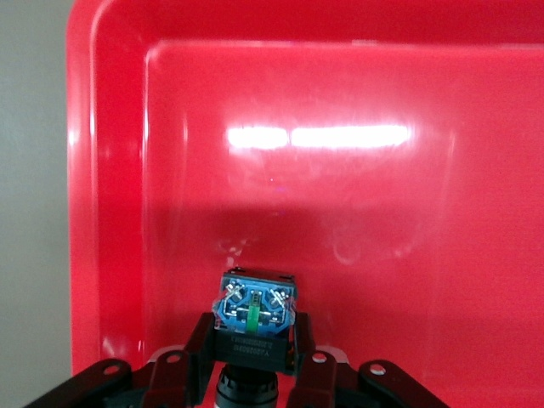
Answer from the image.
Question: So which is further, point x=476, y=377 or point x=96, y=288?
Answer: Point x=476, y=377

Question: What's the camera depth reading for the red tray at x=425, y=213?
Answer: Roughly 0.176 m

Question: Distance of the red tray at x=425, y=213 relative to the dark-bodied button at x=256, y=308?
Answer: Roughly 0.103 m

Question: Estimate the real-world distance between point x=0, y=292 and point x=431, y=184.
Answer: Roughly 0.251 m

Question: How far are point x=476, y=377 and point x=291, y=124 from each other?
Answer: Roughly 0.173 m

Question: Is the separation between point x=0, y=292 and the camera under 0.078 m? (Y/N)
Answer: N

